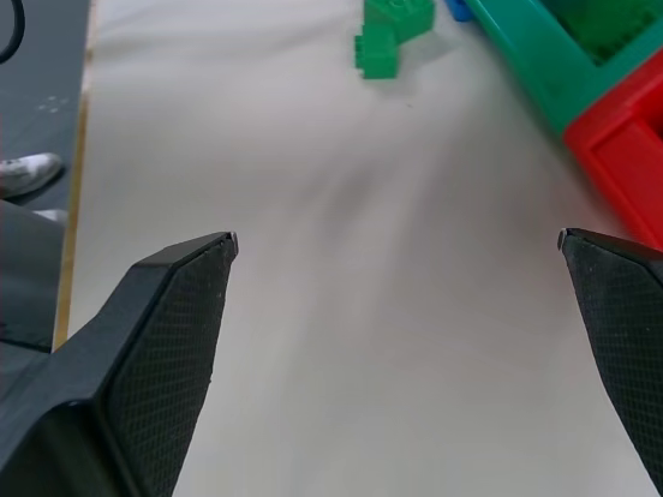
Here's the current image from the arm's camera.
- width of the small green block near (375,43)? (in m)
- 0.024 m
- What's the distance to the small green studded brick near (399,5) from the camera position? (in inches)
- 11.2 in
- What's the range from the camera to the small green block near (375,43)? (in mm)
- 275 mm
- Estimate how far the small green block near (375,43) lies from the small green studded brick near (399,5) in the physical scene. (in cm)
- 3.2 cm
